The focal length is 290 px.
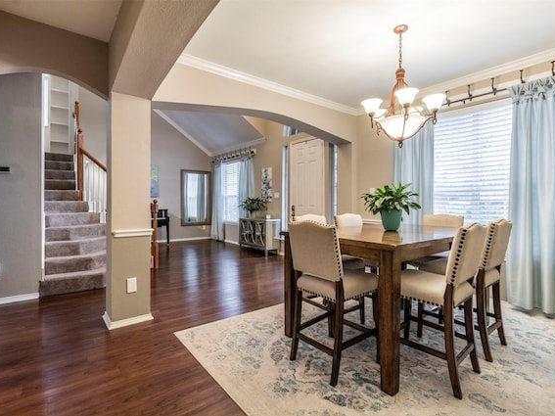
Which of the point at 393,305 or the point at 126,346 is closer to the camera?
the point at 393,305

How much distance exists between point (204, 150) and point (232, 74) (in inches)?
217

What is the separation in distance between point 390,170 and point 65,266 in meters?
4.50

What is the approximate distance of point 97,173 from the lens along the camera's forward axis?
16.5ft

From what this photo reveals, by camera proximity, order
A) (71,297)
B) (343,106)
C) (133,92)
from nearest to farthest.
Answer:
(133,92)
(71,297)
(343,106)

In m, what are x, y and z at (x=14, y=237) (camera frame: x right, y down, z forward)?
(-2.86, 0.32, 3.21)

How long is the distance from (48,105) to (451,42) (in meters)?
6.71

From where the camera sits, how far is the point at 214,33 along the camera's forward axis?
8.28 ft

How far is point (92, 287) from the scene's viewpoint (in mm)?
3701

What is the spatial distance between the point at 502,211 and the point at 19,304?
17.5 ft

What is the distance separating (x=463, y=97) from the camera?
335 centimetres

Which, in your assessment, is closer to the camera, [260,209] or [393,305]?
[393,305]

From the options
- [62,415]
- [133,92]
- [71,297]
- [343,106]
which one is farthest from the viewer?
[343,106]

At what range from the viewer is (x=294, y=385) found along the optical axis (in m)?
1.74

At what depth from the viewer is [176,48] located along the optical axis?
5.81 ft

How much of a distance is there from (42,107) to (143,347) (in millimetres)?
3048

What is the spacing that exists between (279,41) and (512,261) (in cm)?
325

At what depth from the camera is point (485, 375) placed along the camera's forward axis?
1.80 meters

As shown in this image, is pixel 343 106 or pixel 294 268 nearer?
pixel 294 268

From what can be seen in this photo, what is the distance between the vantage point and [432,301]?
5.59 feet

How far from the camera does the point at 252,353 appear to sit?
211 cm

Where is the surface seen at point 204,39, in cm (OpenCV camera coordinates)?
(-66, -152, 261)

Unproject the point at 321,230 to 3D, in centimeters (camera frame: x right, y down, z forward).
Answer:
(27, 14, 175)
